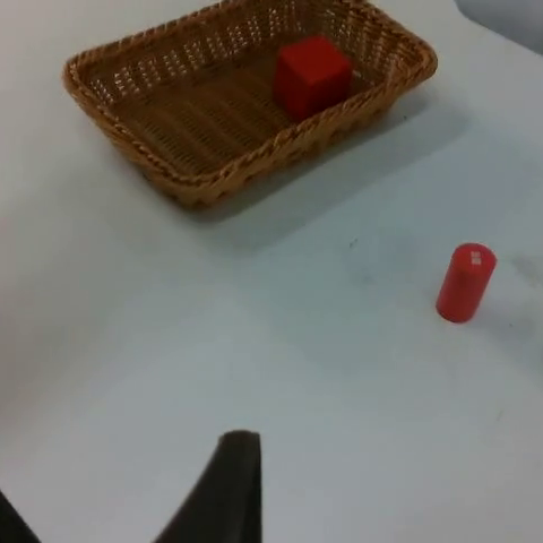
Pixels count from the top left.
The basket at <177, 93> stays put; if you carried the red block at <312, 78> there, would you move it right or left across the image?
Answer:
left
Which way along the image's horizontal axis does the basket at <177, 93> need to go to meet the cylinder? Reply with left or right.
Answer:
right
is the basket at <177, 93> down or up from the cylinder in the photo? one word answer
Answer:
up
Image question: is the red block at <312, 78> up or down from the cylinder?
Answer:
up
